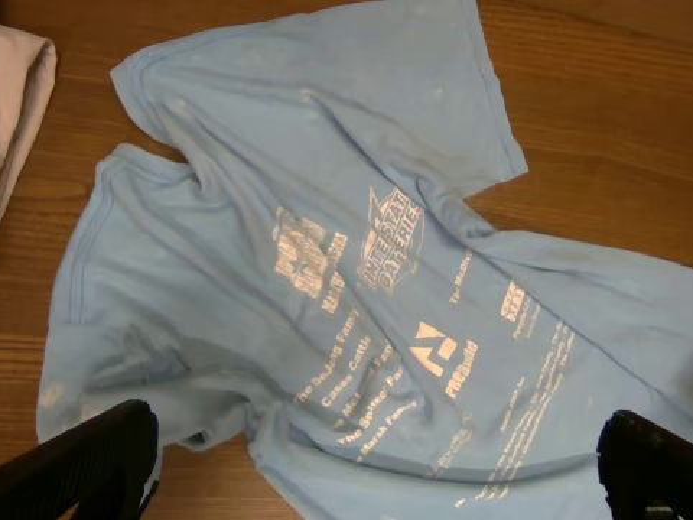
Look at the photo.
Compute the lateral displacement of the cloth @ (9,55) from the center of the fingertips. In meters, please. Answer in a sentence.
With respect to the gripper tips, the lateral displacement of the cloth @ (9,55) is 0.270 m left.
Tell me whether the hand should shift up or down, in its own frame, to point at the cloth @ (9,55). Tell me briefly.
Shift up.
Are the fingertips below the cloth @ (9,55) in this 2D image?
Yes.
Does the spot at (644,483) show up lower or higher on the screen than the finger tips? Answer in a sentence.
In the photo, the spot at (644,483) appears lower than the finger tips.
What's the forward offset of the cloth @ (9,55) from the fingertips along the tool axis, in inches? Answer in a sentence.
The approach-axis offset between the TCP and the cloth @ (9,55) is 11.7 in.
